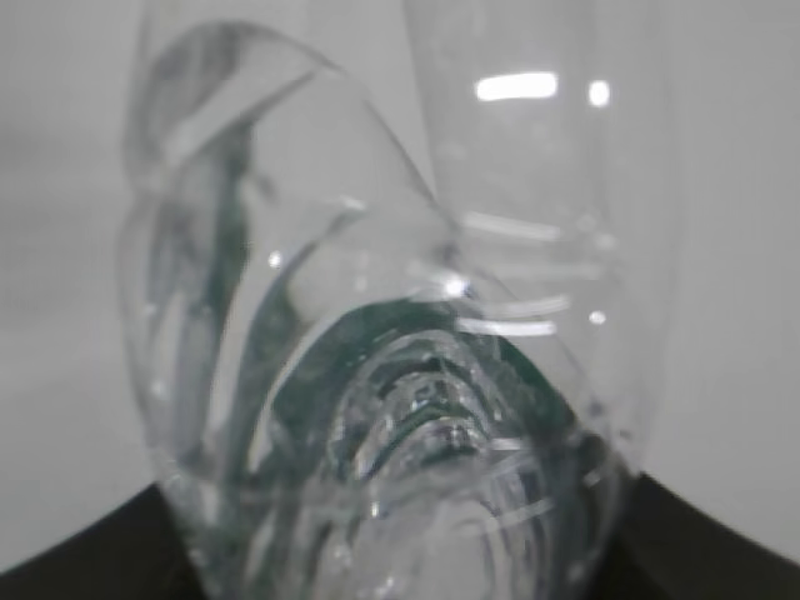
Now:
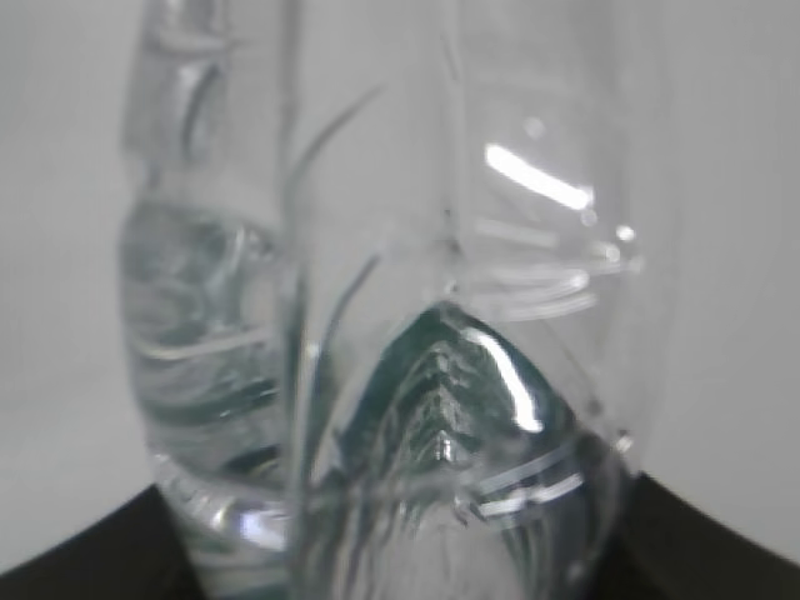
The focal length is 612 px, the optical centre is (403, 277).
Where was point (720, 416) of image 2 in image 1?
out of view
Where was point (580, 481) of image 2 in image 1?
on the gripper
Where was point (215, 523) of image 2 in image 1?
on the gripper
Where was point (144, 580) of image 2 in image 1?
on the gripper
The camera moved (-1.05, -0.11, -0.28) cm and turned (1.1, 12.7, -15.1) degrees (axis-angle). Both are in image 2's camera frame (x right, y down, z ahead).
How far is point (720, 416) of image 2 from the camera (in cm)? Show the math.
In image 1: out of view, so can't triangulate
Estimated depth ≈ 31.9 cm
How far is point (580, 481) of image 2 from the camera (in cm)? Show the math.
In image 1: it moves with the camera, so can't triangulate
Estimated depth ≈ 8.7 cm
